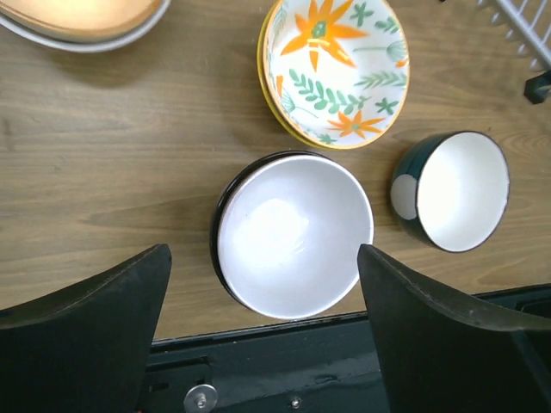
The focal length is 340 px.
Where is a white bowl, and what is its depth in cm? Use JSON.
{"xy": [293, 235], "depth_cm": 28.6}
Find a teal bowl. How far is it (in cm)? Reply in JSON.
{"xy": [452, 192], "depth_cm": 34.1}
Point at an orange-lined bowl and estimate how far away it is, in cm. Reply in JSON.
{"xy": [82, 15], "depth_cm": 17.1}
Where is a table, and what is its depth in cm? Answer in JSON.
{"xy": [104, 164], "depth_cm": 25.3}
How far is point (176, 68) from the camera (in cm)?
26.2
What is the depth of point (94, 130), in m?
0.25
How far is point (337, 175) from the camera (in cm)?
24.0
